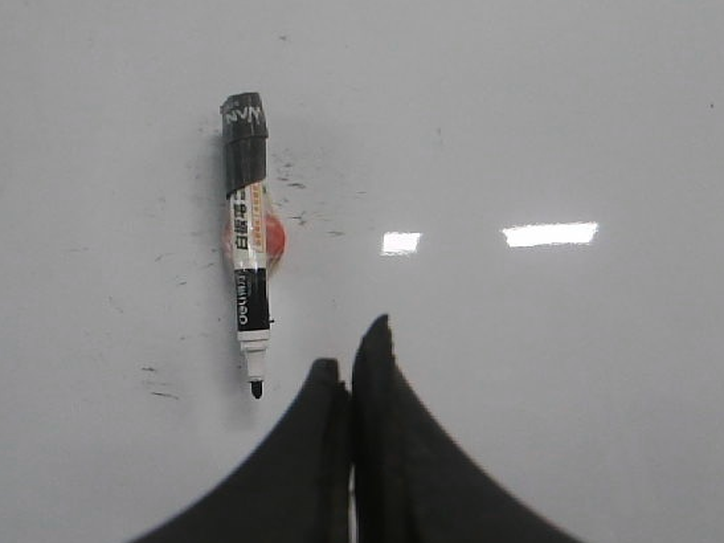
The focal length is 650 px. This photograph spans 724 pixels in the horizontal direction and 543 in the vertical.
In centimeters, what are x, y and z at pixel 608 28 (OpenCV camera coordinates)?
(12.6, -12.5, 33.3)

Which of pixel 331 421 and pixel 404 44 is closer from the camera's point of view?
pixel 331 421

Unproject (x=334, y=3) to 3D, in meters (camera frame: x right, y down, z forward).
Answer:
(-0.014, -0.136, 0.327)

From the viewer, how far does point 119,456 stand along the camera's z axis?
0.310 meters

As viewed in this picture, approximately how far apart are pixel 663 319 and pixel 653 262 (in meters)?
0.029

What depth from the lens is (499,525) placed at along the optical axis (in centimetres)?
6.9

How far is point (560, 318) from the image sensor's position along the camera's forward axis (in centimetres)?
32.4

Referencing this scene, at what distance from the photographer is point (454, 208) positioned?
32.4 cm

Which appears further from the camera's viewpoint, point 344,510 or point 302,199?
point 302,199

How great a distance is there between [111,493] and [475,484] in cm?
27.6

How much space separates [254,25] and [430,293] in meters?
0.160

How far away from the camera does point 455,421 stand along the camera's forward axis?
31.9cm

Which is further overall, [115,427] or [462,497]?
[115,427]

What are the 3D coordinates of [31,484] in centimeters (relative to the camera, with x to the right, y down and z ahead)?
(-15.4, 9.9, 30.6)

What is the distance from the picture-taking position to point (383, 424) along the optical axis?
0.093 metres

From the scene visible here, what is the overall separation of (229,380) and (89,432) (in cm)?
6.9

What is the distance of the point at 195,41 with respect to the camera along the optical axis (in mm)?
322

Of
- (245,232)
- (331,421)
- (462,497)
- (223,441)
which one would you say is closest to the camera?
(462,497)

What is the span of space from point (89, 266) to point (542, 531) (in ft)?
0.947

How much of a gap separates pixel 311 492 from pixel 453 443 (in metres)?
0.025

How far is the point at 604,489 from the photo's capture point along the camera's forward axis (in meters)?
0.321

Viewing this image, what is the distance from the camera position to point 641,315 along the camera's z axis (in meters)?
0.325

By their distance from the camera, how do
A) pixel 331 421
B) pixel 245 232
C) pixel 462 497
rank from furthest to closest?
pixel 245 232 > pixel 331 421 > pixel 462 497
